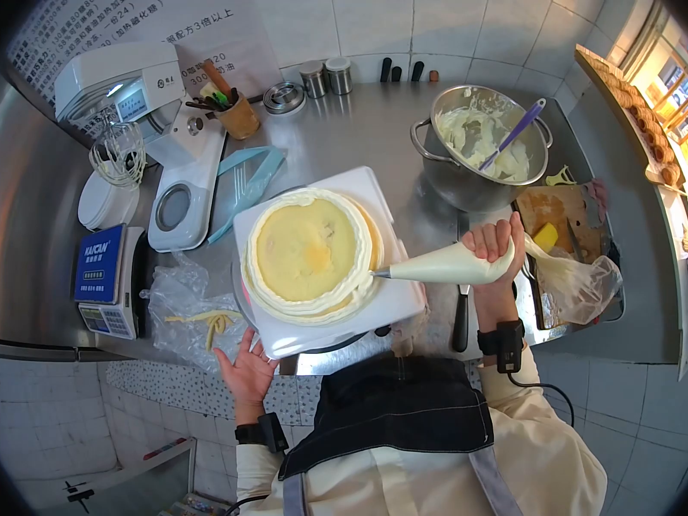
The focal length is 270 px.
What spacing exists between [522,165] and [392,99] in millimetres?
495

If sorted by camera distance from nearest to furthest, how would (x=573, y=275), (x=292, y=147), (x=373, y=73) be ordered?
(x=573, y=275)
(x=373, y=73)
(x=292, y=147)

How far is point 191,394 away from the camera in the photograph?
1.255 metres

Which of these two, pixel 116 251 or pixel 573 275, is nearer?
pixel 573 275

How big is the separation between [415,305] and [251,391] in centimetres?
31.5

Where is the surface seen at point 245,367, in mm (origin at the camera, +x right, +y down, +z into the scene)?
(-173, 191, 413)

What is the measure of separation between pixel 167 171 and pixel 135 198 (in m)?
0.172

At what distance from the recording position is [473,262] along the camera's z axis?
0.290 metres

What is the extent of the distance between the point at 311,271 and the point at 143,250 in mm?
619

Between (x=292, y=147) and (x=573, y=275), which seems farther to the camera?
(x=292, y=147)

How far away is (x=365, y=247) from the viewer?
34.6cm

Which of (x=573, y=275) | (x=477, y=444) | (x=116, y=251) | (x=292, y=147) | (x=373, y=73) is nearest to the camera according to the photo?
(x=477, y=444)

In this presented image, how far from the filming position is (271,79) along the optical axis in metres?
0.649

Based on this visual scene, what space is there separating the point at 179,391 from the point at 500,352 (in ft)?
5.663

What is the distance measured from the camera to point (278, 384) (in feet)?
4.053

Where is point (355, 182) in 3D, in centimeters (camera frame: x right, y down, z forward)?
(2.0, -13.2, 44.7)

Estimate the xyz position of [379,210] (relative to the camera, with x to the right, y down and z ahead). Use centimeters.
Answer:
(5.9, -7.9, 43.2)

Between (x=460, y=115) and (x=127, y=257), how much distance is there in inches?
35.88

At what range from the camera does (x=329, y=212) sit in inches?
14.78

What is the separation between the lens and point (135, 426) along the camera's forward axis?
120.8 cm

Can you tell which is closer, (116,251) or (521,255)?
(521,255)

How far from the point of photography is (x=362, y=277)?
13.40 inches

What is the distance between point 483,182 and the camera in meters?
0.429
